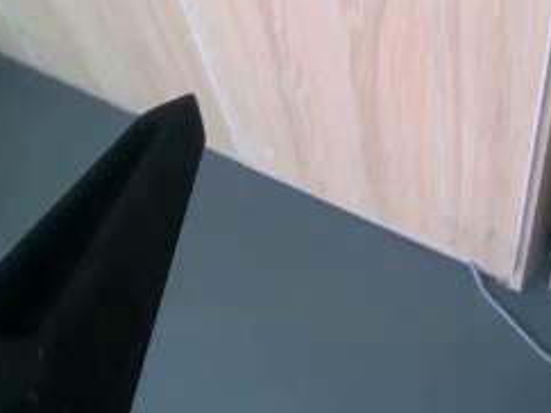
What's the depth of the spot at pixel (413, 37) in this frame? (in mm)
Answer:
It's roughly 741 mm from the lens.
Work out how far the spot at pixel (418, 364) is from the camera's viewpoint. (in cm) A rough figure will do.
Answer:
It's about 110 cm away.
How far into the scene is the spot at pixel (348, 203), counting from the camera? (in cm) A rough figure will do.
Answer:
114 cm, roughly.
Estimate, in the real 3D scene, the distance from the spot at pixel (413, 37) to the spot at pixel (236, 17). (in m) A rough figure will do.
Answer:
Around 0.26 m, point to point.
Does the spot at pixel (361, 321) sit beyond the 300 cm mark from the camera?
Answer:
nope
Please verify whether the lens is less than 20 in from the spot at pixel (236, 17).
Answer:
nope
